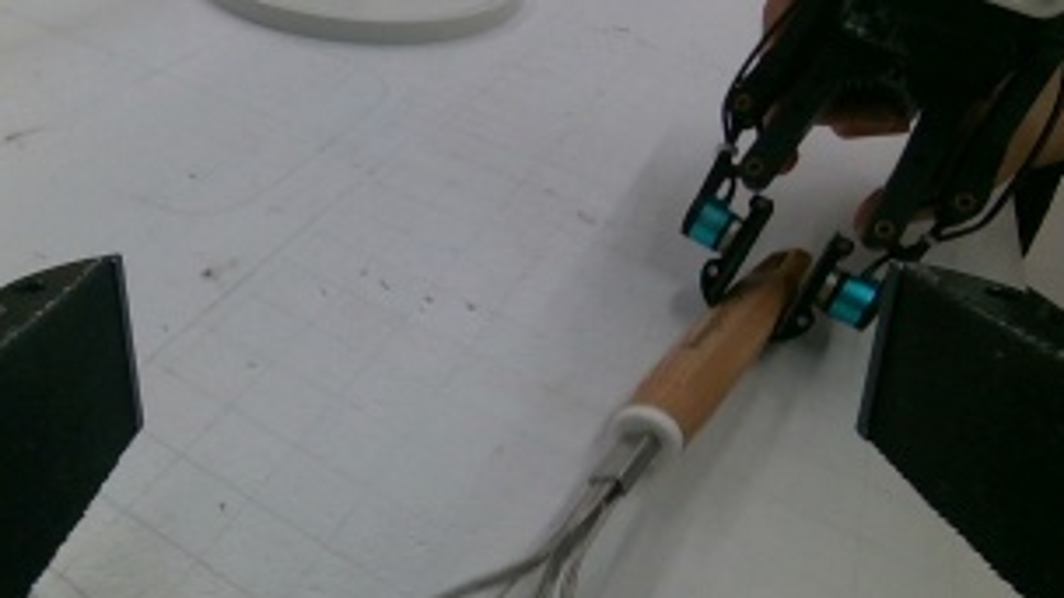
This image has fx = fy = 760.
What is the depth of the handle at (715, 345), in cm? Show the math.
Actual size: about 1.8 cm
Edges: (695, 330), (745, 368)
Size in the image = sqrt((745 - 695)^2 + (368 - 330)^2) = 63 px
Distance = focal length * actual size / size in the image = 760 * 1.8 / 63 = 21.7 cm
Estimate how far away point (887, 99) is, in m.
0.265
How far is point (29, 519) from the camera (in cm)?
7.1
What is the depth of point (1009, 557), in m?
0.069
